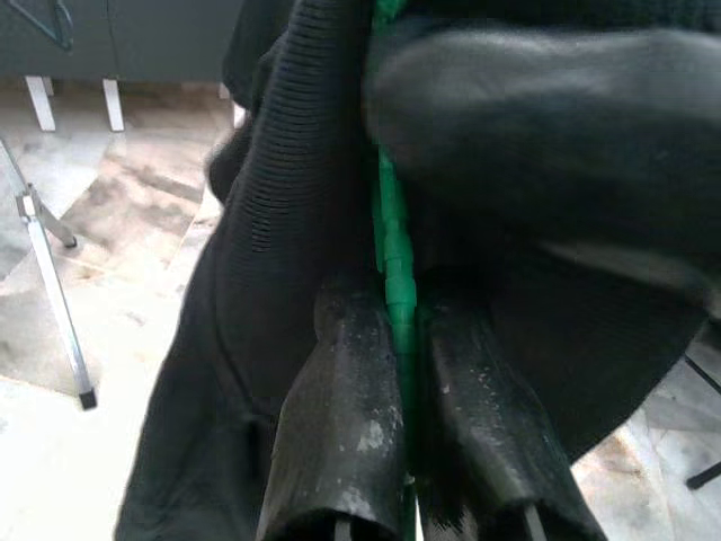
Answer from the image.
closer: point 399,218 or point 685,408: point 399,218
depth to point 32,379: 79.8 cm
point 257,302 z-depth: 10.8 cm
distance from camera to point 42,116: 123.2 cm
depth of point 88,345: 86.2 cm
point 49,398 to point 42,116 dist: 85.4 cm
